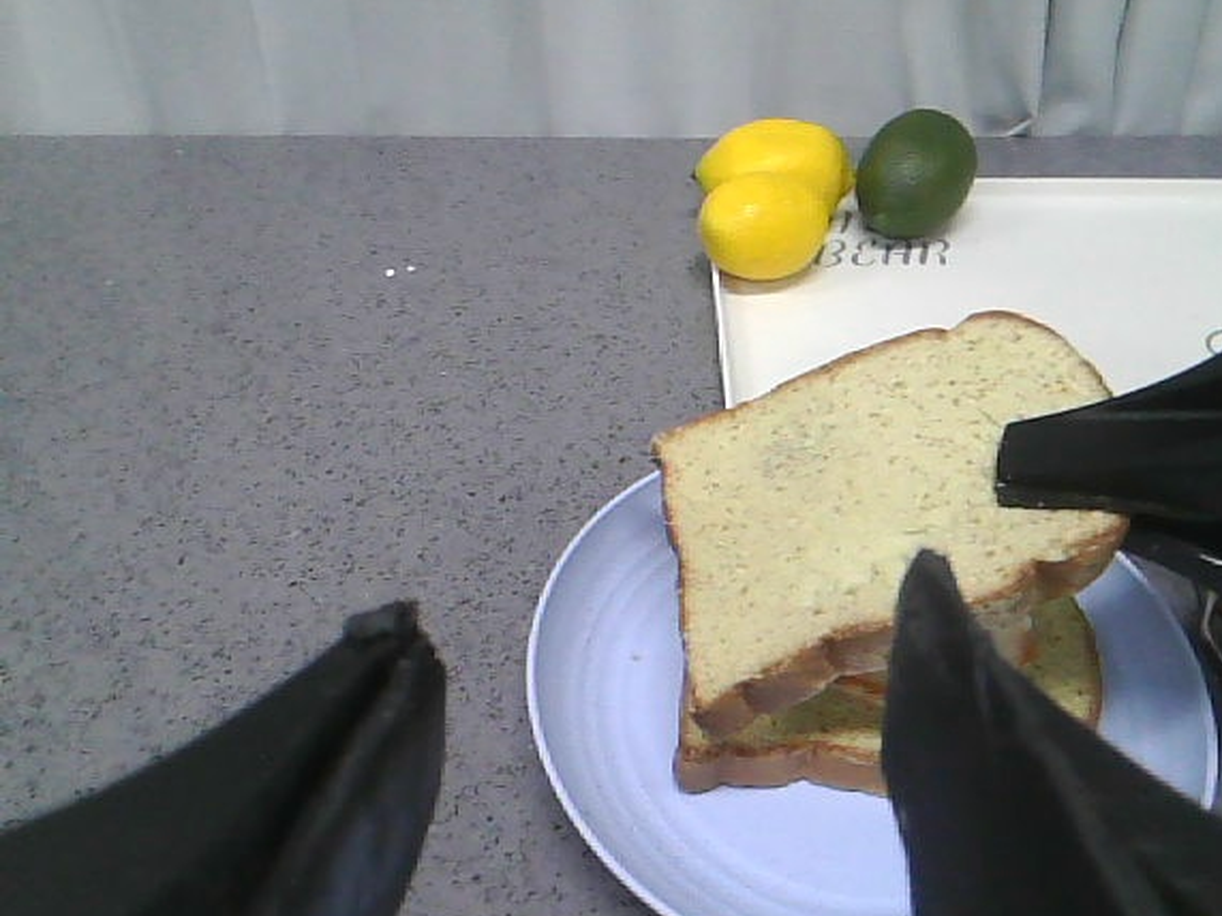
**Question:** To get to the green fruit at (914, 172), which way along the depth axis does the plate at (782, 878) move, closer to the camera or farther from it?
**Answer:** farther

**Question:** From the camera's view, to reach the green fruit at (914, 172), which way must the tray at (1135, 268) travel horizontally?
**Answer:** left

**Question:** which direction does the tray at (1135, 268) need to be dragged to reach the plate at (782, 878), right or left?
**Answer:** left

